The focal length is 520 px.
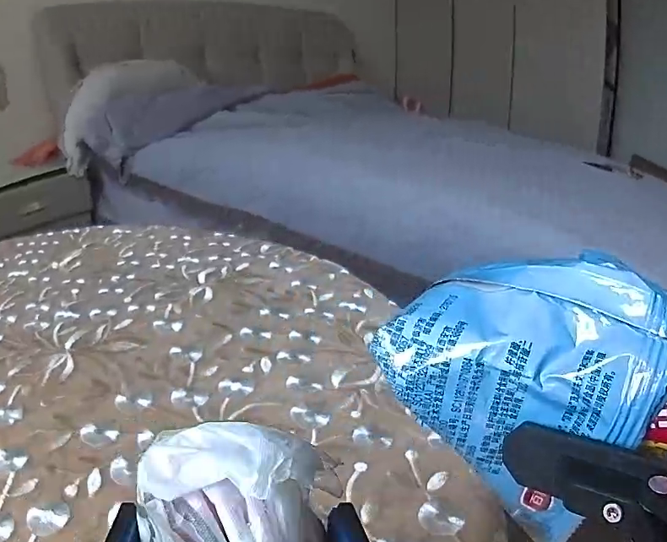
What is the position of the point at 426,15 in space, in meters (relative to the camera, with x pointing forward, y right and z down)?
(3.362, 0.725, -1.839)

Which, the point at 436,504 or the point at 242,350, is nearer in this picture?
the point at 436,504

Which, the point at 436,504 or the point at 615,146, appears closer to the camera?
the point at 436,504

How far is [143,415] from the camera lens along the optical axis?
29.8 centimetres

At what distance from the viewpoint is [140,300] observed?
43.9 centimetres

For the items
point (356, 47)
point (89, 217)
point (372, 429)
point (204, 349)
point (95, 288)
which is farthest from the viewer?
point (356, 47)

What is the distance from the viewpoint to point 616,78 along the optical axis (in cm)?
355.1

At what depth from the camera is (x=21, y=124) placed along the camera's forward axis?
171.9cm

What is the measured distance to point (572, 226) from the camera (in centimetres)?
92.5

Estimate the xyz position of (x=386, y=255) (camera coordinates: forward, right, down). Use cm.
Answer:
(105.1, 10.7, -3.3)

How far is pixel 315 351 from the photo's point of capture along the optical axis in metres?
0.381

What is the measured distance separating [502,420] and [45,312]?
0.419m

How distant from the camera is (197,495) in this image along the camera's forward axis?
80 mm

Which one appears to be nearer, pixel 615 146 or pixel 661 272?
pixel 661 272

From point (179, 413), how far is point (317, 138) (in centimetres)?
132.9

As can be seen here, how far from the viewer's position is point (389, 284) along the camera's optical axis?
1055 mm

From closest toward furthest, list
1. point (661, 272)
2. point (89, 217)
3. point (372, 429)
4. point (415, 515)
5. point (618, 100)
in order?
point (415, 515) → point (372, 429) → point (661, 272) → point (89, 217) → point (618, 100)

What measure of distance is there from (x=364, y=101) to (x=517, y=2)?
56.80 inches

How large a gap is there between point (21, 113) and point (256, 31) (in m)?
1.244

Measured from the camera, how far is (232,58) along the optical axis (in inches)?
91.94

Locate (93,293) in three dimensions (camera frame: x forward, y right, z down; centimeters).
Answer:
(45.6, -22.5, 1.5)

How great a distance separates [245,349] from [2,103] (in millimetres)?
1853

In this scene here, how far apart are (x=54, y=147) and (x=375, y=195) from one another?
1.297m
